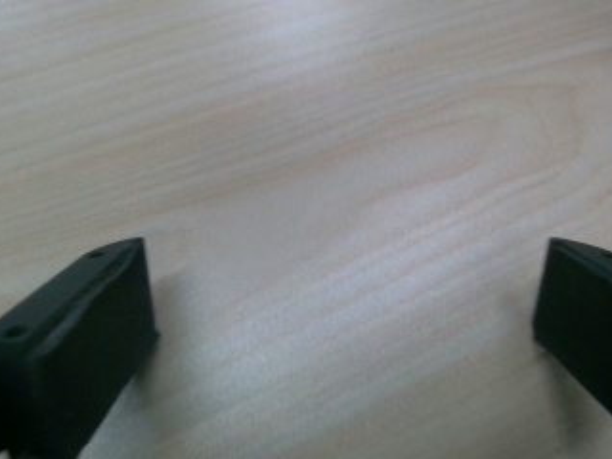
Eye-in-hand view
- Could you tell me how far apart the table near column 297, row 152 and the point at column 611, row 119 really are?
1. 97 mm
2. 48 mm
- 1. 97 mm
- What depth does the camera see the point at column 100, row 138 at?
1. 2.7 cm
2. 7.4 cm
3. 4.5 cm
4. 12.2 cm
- 4. 12.2 cm
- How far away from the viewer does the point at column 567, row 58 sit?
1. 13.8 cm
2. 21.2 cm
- 1. 13.8 cm
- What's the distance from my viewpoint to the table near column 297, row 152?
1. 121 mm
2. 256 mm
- 1. 121 mm
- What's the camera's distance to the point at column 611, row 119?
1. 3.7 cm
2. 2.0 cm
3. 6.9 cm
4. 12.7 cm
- 4. 12.7 cm
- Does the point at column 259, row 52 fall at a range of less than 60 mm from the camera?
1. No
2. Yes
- 1. No
